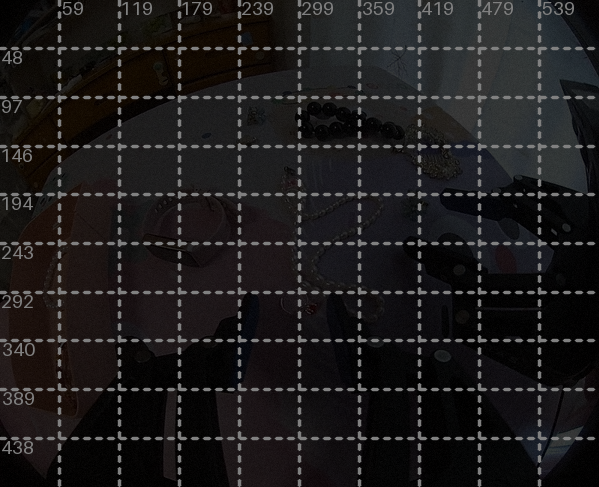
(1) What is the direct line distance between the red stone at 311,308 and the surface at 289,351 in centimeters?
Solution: ~3.0 centimeters.
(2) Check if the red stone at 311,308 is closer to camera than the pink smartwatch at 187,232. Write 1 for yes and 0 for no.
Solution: 1
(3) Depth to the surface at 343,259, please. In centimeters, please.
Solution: ~14.9 centimeters.
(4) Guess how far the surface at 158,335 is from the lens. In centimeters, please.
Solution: ~12.2 centimeters.
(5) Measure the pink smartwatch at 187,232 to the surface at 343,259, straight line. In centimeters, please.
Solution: ~11.5 centimeters.
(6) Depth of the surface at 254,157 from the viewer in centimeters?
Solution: ~19.9 centimeters.
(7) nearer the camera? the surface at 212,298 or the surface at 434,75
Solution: The surface at 212,298.
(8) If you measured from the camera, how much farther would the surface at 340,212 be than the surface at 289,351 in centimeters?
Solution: ~4.7 centimeters.
